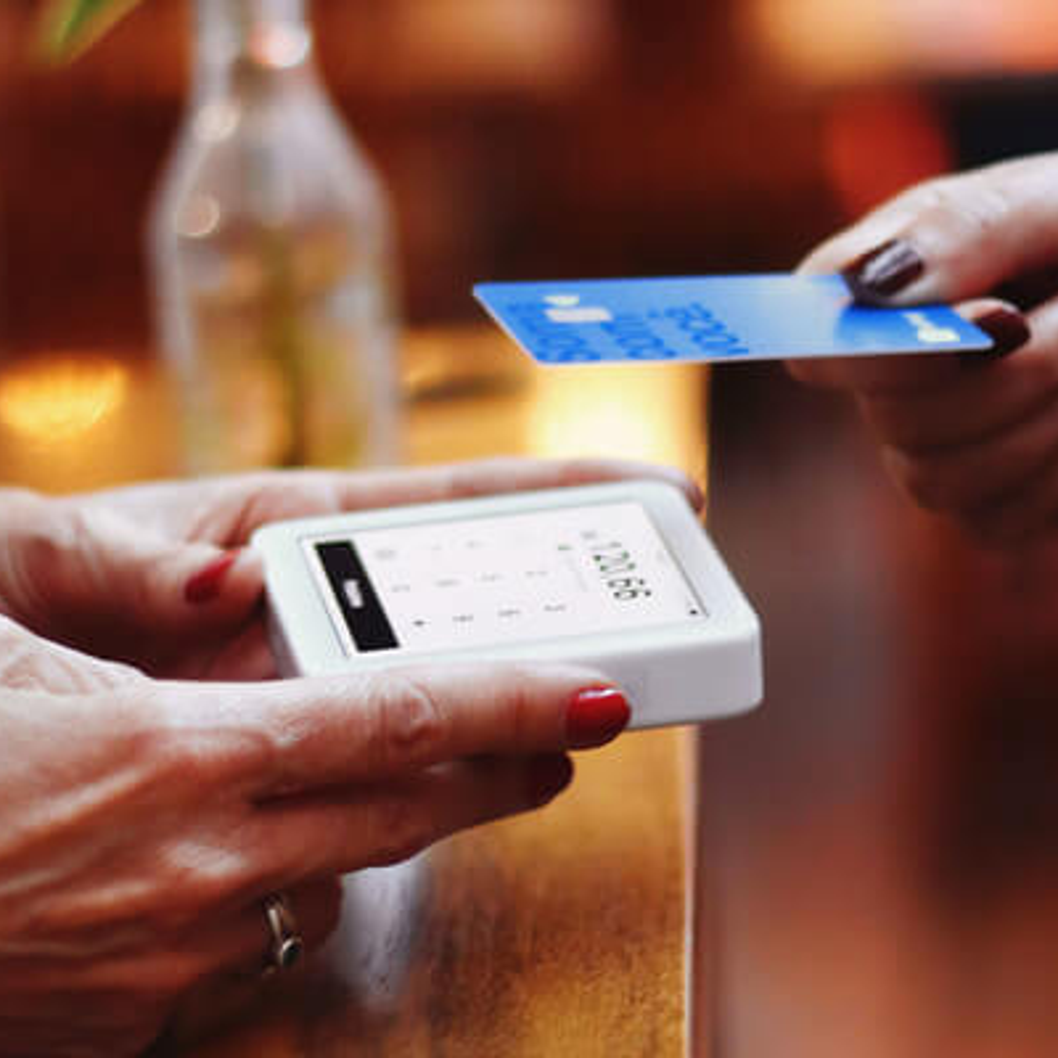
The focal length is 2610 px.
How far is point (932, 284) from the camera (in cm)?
46.8
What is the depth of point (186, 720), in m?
0.366
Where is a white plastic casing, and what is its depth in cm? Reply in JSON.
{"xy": [622, 657], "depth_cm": 39.3}
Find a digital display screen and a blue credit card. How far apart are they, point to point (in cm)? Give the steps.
Digital display screen: pixel (501, 577), depth: about 42.2 cm
Blue credit card: pixel (715, 318), depth: about 44.0 cm
Offset in the image plane: about 5.6 cm
Depth offset = 44.0 - 42.2 = 1.8 cm
Straight-line distance = sqrt(offset in the image plane^2 + depth offset^2) = sqrt(5.6^2 + 1.8^2) = 5.9 cm
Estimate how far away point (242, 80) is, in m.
0.552
